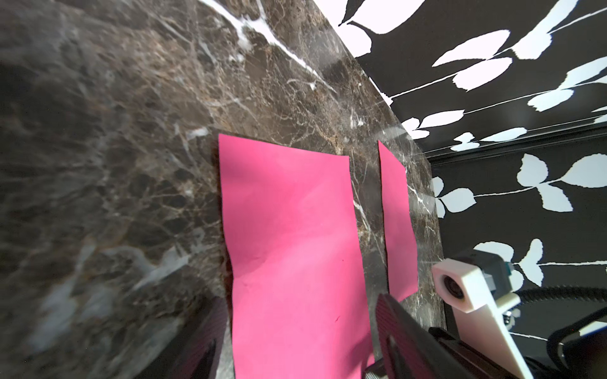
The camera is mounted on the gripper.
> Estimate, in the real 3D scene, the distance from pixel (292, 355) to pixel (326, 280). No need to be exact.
5 centimeters
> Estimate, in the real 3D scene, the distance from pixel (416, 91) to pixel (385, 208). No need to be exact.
26 centimeters
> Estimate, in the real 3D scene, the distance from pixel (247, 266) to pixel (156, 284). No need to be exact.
4 centimeters
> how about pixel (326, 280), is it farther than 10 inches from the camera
no
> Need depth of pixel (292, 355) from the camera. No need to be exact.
13 centimeters
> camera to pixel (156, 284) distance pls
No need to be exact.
8 centimeters
